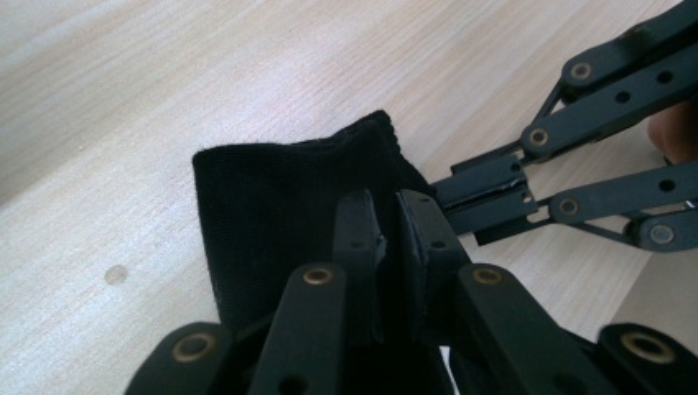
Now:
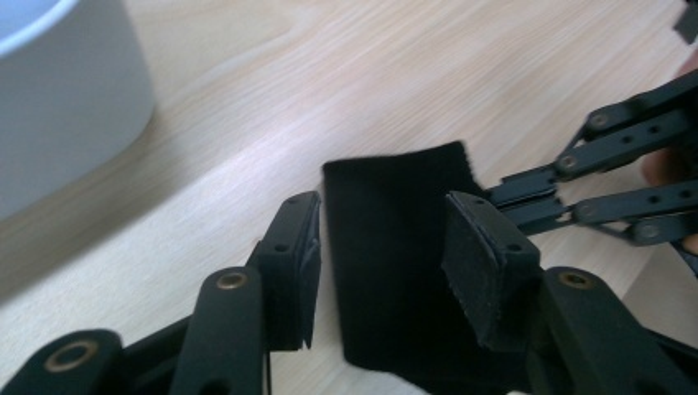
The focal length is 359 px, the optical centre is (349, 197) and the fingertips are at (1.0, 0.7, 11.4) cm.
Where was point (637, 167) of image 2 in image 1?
[645, 128]
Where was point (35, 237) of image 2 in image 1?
out of view
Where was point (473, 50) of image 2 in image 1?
out of view
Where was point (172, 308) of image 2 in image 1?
out of view
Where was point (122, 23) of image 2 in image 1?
out of view
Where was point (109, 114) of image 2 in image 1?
out of view
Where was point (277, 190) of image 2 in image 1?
[142, 198]
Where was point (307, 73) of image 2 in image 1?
[180, 33]
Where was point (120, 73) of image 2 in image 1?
out of view
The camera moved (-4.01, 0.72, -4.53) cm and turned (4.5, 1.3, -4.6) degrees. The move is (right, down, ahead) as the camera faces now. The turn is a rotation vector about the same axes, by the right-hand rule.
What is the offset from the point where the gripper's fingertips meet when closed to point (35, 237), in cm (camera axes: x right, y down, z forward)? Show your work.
In image 1: out of view, so can't triangulate
Estimated depth ≈ 13.2 cm
Right of the camera ≈ -11.7 cm
Down from the camera ≈ 1.5 cm
From the fingertips = (right, down, depth) - fingertips = (-11.7, 1.5, 13.2) - (1.0, 0.7, 11.4) = (-12.7, 0.8, 1.8) cm
Between the fingers? no
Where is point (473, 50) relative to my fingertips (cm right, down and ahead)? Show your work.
In image 1: out of view, so can't triangulate
Estimated depth ≈ 22.0 cm
Right of the camera = (x - centre x) · depth / focal length = (473 - 349) · 22.0 / 359 = 7.6 cm
Down from the camera = (y - centre y) · depth / focal length = (50 - 197) · 22.0 / 359 = -9.0 cm
From the fingertips = (right, down, depth) - fingertips = (7.6, -9.0, 22.0) - (1.0, 0.7, 11.4) = (6.6, -9.7, 10.6) cm
Between the fingers? no
